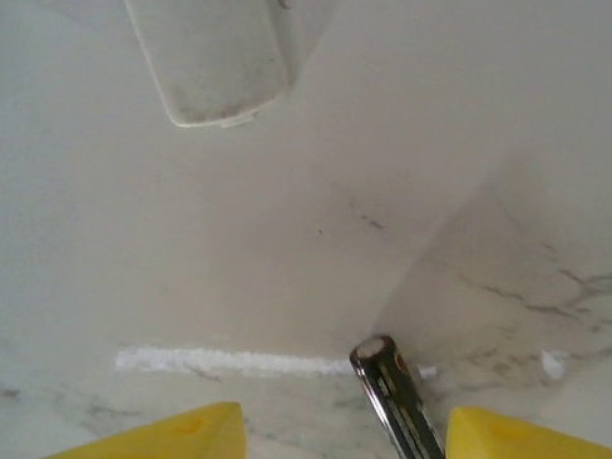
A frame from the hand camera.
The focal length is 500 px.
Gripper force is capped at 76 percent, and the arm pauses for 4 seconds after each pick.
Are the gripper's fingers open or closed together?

The fingers are open, with a gap between them.

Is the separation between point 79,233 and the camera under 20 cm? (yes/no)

Yes

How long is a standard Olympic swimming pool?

50 metres

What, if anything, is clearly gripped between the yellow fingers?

Nothing is clearly gripped, as there is an open gap between the two fingers.

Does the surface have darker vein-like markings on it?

Yes, it does.

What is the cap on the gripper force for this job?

The gripper force is capped at 76 percent.

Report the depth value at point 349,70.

9.4 cm

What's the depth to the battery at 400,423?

10.1 cm

